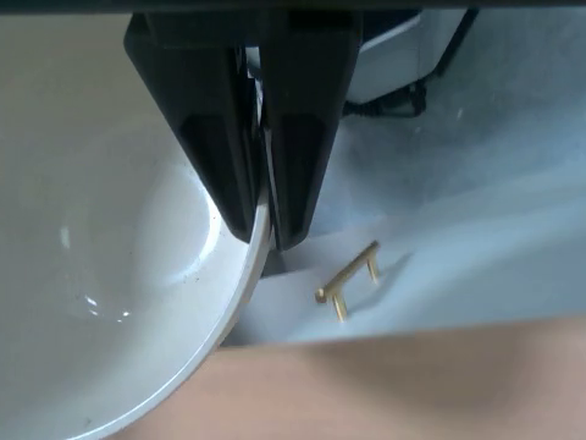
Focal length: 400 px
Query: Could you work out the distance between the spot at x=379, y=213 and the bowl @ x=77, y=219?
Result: 84.0 centimeters
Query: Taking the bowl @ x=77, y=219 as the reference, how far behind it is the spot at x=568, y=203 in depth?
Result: 21.7 centimeters
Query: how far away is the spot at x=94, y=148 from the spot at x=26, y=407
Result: 9.6 centimeters
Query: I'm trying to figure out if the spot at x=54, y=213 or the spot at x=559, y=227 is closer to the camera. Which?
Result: the spot at x=54, y=213
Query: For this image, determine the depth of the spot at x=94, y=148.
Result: 16.2 centimeters
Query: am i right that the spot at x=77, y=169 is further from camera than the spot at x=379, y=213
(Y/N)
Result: N
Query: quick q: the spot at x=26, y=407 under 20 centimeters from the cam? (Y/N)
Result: Y
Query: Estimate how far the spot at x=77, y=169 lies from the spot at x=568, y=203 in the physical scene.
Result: 41.6 centimeters
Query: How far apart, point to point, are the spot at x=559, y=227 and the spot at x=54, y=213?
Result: 34.3 centimeters
